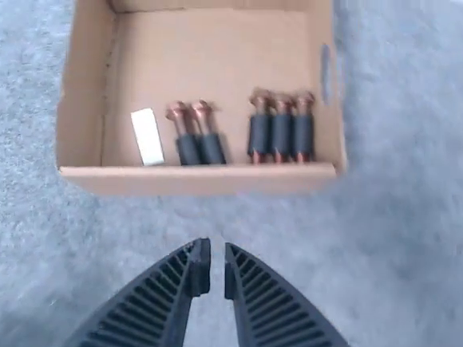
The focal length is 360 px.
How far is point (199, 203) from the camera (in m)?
0.30
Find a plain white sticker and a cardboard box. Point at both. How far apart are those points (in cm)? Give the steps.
Plain white sticker: at (143, 119), depth ≈ 31.8 cm
Cardboard box: at (141, 53), depth ≈ 33.4 cm
Difference across the image ≈ 6.4 cm
Depth difference = 33.4 − 31.8 = 1.6 cm
Distance = √(difference across the image² + depth difference²) = √(6.4² + 1.6²) = 6.6 cm
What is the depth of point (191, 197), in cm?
30.4
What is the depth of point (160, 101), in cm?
32.3
